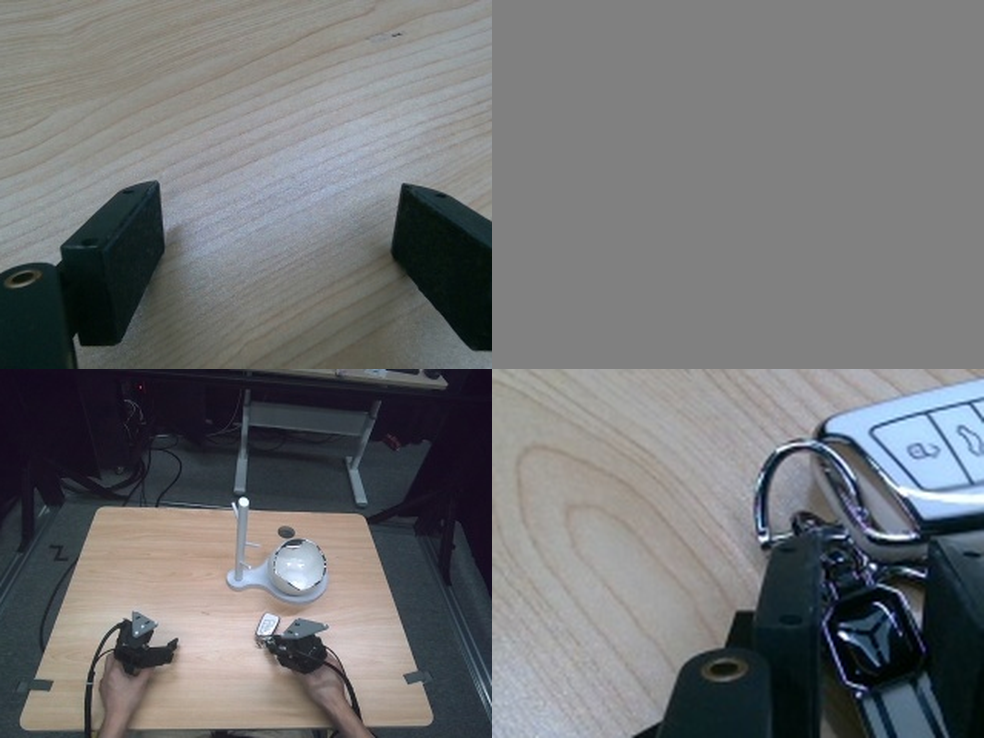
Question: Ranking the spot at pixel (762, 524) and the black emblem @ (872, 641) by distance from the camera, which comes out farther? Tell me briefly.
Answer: The spot at pixel (762, 524), I'd say.

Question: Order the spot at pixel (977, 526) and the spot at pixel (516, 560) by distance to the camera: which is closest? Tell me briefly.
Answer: The spot at pixel (977, 526), I think.

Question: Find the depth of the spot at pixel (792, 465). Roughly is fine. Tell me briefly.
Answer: Somewhere near 5 inches.

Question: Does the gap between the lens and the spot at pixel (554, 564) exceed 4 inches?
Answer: Yep.

